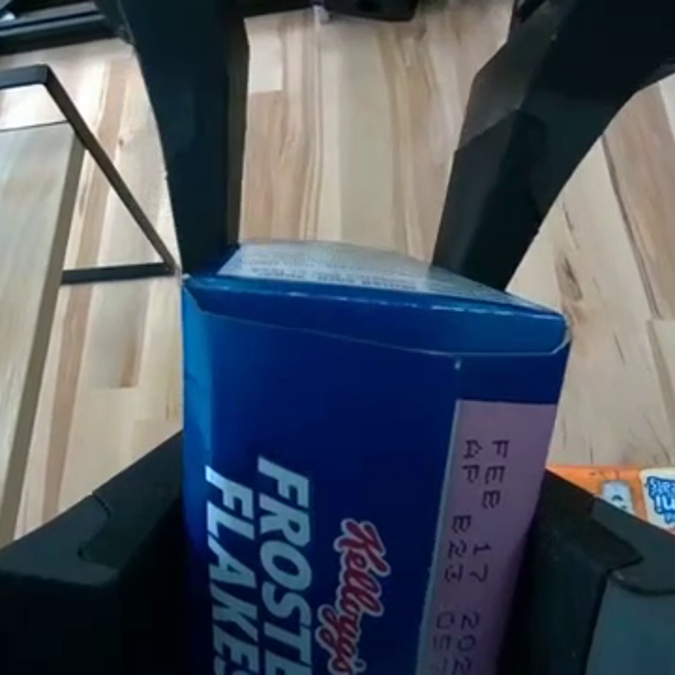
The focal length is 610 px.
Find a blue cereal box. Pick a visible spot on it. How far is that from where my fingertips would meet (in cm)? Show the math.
Where the fingertips would meet: at (332, 448), depth ≈ 11.0 cm
Blue cereal box: at (374, 372), depth ≈ 6.3 cm
Forward = object depth - fingertip depth = 6.3 - 11.0 = -4.7 cm
Right of the fingertips ≈ 0.0 cm
Down from the fingertips ≈ -1.6 cm
Distance = √(forward² + right² + down²) = √((-4.7)² + 0.0² + (-1.6)²) = 5.0 cm
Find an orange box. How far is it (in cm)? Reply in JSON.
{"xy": [674, 495], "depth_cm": 20.4}
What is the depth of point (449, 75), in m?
0.454
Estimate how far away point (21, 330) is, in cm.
25.5
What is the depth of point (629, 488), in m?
0.208
